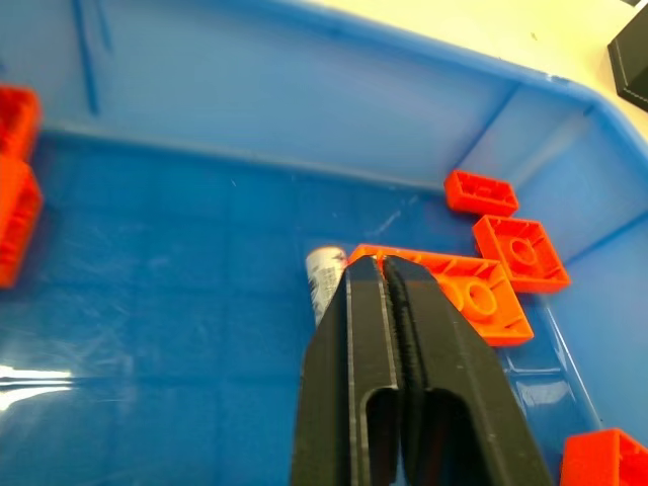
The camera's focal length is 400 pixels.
Judging by eye, point (497,192) is 212 mm from the camera.
Relative to the camera, point (198,224) sits at a depth of 156 mm.
In camera coordinates, point (332,307) has a depth of 75 mm.
